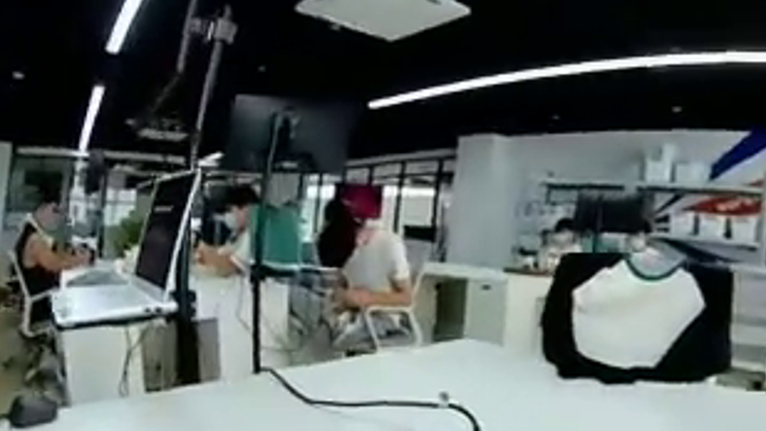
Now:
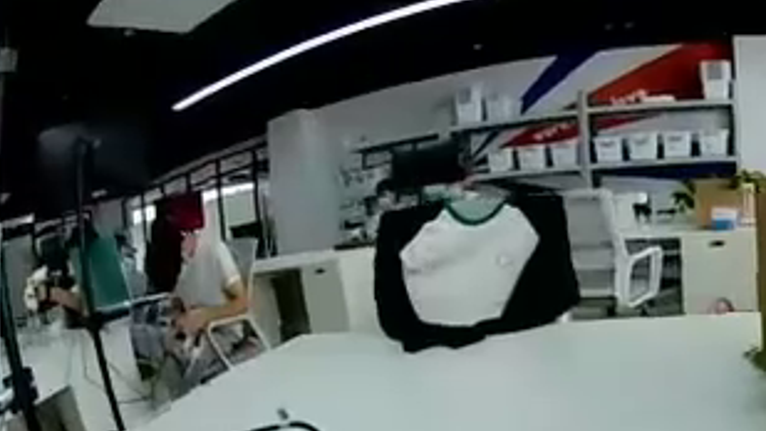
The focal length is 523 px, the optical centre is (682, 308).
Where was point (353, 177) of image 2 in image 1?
[535, 208]
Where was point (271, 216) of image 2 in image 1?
[446, 225]
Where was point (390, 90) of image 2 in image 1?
[585, 134]
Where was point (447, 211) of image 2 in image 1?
[625, 263]
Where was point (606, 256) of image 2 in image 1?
[764, 333]
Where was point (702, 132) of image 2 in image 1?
out of view
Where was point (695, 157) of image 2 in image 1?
out of view
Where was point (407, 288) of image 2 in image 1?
[573, 323]
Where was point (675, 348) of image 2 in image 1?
out of view
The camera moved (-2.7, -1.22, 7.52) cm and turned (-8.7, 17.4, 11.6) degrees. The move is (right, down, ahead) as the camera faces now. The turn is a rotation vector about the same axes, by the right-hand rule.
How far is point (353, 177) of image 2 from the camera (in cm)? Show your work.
Same point in image 1: (535, 208)
Lens distortion: too large to triangulate
Estimated depth ≈ 516.6 cm
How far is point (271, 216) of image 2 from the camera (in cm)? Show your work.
Same point in image 1: (446, 225)
Lens distortion: too large to triangulate
Estimated depth ≈ 509.0 cm
